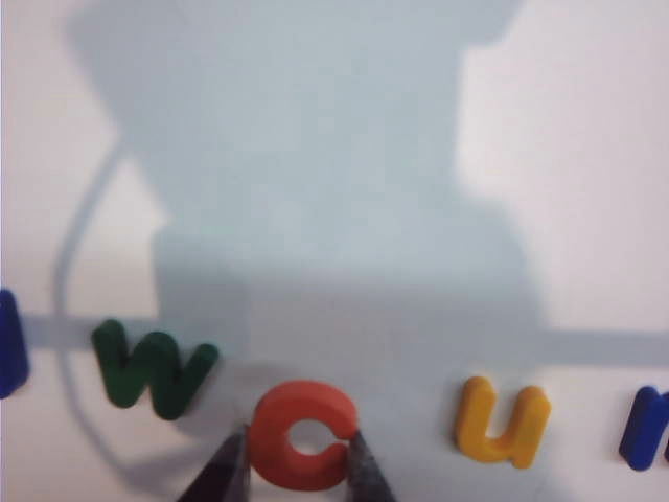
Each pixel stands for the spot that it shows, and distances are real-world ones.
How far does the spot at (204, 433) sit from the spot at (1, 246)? about 74 millimetres
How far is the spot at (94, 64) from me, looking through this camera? about 109 millimetres
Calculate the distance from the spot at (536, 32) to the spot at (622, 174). about 38 millimetres
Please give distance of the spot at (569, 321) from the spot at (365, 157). about 67 millimetres
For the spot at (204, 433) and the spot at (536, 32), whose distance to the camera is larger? the spot at (204, 433)
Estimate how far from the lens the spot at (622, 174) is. about 111 millimetres
